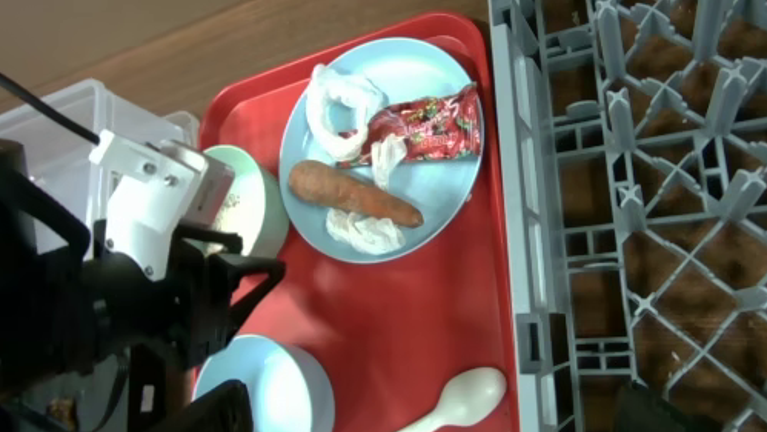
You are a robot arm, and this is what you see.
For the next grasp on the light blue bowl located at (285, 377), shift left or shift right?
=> left
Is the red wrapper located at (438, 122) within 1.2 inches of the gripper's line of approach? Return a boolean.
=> true
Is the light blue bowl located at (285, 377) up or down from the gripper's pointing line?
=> down
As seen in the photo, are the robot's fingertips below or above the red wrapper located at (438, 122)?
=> below
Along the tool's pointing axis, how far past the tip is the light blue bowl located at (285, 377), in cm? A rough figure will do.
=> 24
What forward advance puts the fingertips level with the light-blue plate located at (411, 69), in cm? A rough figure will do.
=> 35
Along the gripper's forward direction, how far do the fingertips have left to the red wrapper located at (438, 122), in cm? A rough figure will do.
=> 29
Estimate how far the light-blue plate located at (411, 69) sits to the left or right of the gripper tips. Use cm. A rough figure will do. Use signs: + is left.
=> 2
